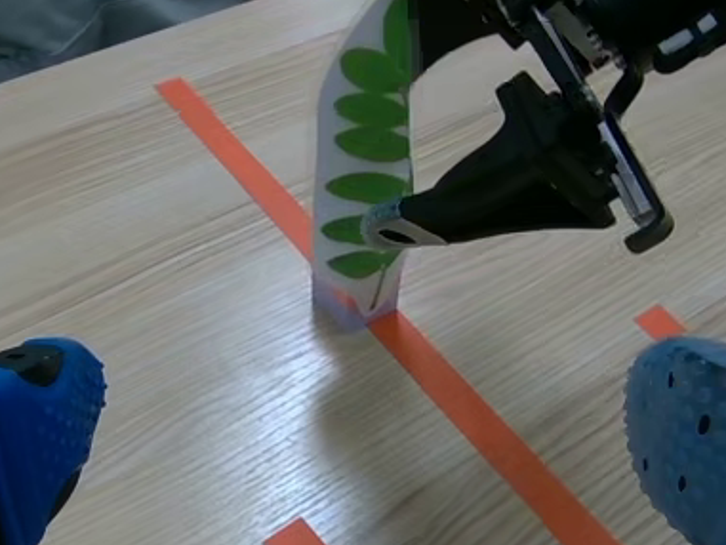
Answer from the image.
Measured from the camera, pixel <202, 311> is 38.4 cm away.
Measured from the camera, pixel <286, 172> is 45.7 cm away.
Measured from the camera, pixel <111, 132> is 47.9 cm away.
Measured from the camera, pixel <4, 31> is 61.2 cm away.
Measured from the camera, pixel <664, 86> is 52.4 cm away.
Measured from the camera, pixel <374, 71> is 27.7 cm away.
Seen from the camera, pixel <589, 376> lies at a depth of 36.5 cm.
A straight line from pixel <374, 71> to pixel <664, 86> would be 31.9 cm long.
